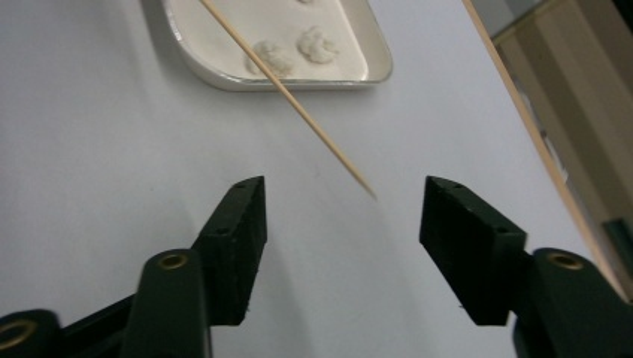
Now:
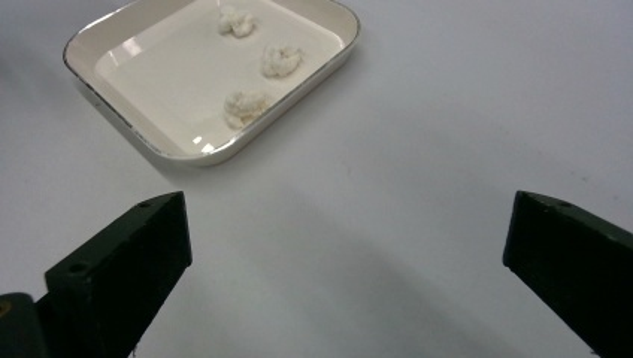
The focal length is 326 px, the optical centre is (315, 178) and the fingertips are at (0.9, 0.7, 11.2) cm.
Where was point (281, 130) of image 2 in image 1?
[283, 103]
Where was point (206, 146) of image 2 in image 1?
[215, 64]
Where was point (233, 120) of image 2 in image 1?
[254, 63]
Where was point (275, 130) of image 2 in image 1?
[279, 99]
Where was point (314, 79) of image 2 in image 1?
[334, 85]
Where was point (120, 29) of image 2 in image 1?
out of view
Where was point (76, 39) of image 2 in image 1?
out of view
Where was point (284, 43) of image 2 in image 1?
[330, 36]
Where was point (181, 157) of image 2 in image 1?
[191, 53]
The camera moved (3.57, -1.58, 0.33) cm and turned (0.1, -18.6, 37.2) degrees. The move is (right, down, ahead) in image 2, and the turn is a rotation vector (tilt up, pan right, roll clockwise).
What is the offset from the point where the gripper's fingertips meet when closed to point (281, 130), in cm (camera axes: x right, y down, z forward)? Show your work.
Match in image 1: (283, 103)
Lens distortion: small
Without the rotation = (283, 103) rotated by (-0.1, 18.6, -37.2) degrees = (343, 105)
Disparity in x = 343 − 281 = 62 px
Pixels from centre = 343 − 315 = 28 px
Depth = (focal length × move right − pixels from centre × move ahead) / disparity = (326 × 3.57 − 28 × 0.33) / 62 = (1163.82 − 9.24) / 62 = 1154.58 / 62 = 18.6 cm
Right of the camera = (x − centre x) × depth / focal length = (281 − 315) × 18.6 / 326 = -1.9 cm
Down from the camera = (y − centre y) × depth / focal length = (130 − 178) × 18.6 / 326 = -2.7 cm
From the fingertips = (right, down, depth) − fingertips = (-1.9, -2.7, 18.6) − (0.9, 0.7, 11.2) = (-2.8, -3.4, 7.4) cm
Between the fingers? no
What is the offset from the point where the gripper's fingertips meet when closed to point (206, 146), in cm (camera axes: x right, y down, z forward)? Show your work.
Match in image 1: (215, 64)
Lens distortion: small
Without the rotation = (215, 64) rotated by (-0.1, 18.6, -37.2) degrees = (273, 119)
Disparity in x = 273 − 206 = 67 px
Pixels from centre = 273 − 315 = -42 px
Depth = (focal length × move right − pixels from centre × move ahead) / disparity = (326 × 3.57 − (-42) × 0.33) / 67 = (1163.82 − (-13.86)) / 67 = 1177.68 / 67 = 17.6 cm
Right of the camera = (x − centre x) × depth / focal length = (206 − 315) × 17.6 / 326 = -5.9 cm
Down from the camera = (y − centre y) × depth / focal length = (146 − 178) × 17.6 / 326 = -1.7 cm
From the fingertips = (right, down, depth) − fingertips = (-5.9, -1.7, 17.6) − (0.9, 0.7, 11.2) = (-6.8, -2.4, 6.4) cm
Between the fingers? no
